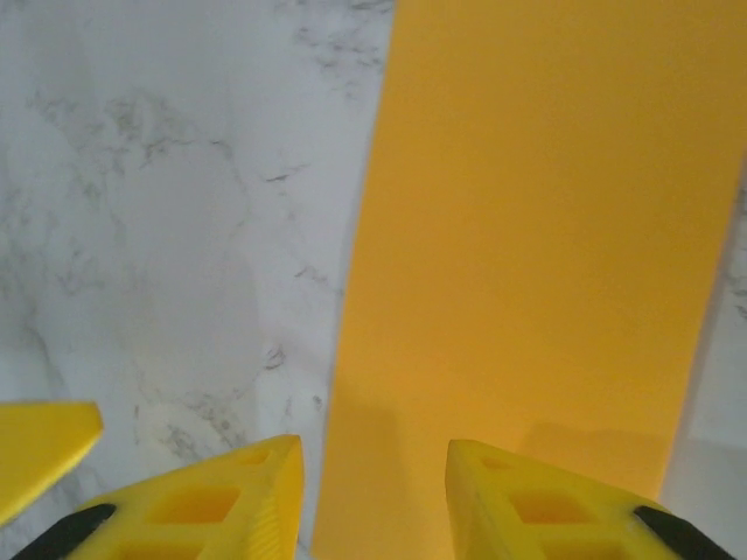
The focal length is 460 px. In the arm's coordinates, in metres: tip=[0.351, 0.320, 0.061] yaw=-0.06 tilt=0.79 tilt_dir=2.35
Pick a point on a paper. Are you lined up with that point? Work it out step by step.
Paper: at (537, 233)
Where the gripper would land if lowered vertically: (474, 420)
Error right in the picture: about 0.019 m
Error up in the picture: about 0.050 m
Picture right, in the arm's axes = (cos(yaw), sin(yaw)) = (cos(-0.06), sin(-0.06)) = (0.998, -0.060)
Picture up, in the arm's axes = (-sin(yaw), cos(yaw)) = (0.060, 0.998)
Move = error right * picture right + error up * picture up = 0.019 * (0.998, -0.060) + 0.050 * (0.060, 0.998) = (0.022, 0.049) m
Target = tip + move = (0.351, 0.320) + (0.022, 0.049) = (0.373, 0.369) m
Distance to move = sqrt(0.022^2 + 0.049^2) = 0.054 m
Lined up (within 0.02 m)? 0.054 >= 0.02, so no
